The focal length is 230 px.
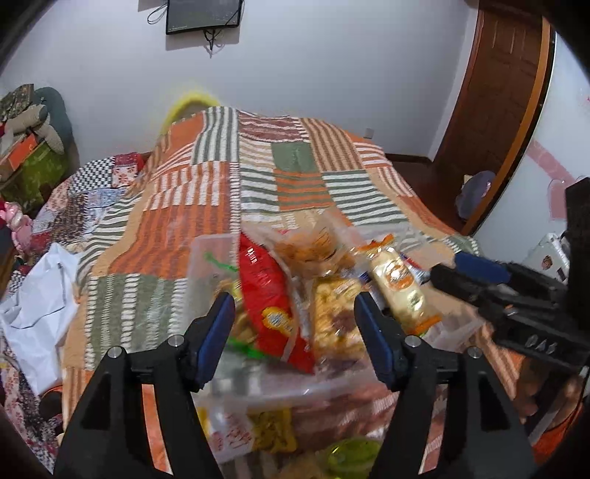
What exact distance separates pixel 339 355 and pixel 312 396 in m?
0.051

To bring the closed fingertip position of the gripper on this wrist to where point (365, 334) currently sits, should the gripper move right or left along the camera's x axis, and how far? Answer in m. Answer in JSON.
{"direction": "right", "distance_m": 0.032}

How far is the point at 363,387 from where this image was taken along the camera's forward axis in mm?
170

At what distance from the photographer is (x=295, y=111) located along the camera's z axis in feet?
4.365

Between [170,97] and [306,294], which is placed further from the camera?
[170,97]

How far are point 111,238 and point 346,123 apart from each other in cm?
162.9

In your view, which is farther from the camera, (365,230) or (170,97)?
(170,97)

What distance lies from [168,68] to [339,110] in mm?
1162

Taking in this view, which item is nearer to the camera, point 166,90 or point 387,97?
point 166,90

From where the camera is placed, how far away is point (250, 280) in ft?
0.566

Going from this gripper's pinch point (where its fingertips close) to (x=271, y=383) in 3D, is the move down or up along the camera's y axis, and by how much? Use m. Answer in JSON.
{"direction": "down", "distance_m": 0.097}

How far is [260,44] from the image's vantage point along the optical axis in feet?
3.015

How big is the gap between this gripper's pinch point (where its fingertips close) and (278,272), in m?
0.055

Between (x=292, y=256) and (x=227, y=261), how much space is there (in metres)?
0.067

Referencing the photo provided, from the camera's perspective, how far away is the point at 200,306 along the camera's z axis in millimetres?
163

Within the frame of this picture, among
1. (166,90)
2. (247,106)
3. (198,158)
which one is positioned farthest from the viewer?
(247,106)

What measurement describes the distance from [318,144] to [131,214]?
1.563 ft

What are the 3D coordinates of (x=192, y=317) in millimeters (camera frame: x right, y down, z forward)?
(-76, 58, 146)

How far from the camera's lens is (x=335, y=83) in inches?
48.55

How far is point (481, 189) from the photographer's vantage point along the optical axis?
1193mm

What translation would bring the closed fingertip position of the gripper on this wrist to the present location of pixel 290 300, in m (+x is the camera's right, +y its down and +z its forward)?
(-0.004, 0.014, 0.042)

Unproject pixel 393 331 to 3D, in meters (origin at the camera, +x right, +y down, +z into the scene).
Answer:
(0.040, 0.038, 0.081)

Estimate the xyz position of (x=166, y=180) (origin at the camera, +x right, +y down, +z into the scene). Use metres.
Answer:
(-0.266, -0.119, 0.402)

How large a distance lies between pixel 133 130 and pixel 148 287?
137.3 cm

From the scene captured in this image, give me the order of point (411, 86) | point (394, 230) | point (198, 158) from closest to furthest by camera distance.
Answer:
point (394, 230) < point (198, 158) < point (411, 86)

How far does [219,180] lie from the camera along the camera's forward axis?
1.330 feet

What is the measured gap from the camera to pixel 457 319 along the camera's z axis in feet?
0.715
